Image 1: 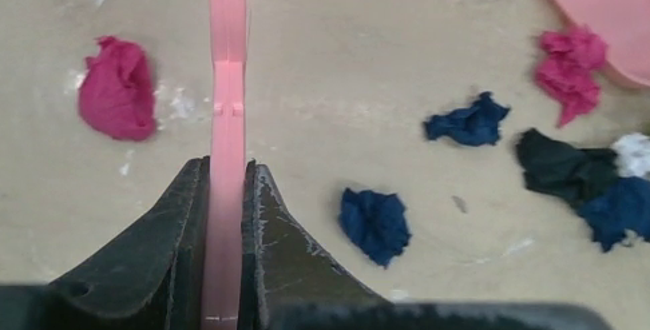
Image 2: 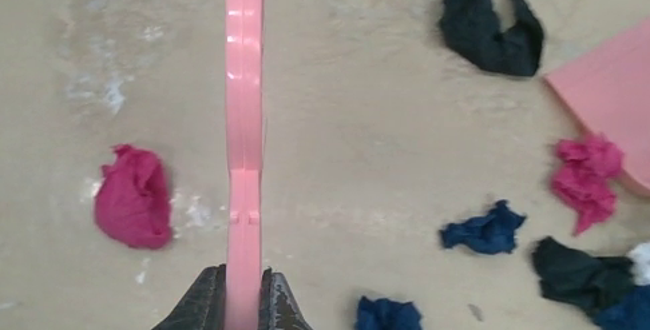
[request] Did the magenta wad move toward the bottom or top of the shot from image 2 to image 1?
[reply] Top.
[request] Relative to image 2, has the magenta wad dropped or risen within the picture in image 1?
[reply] Risen.
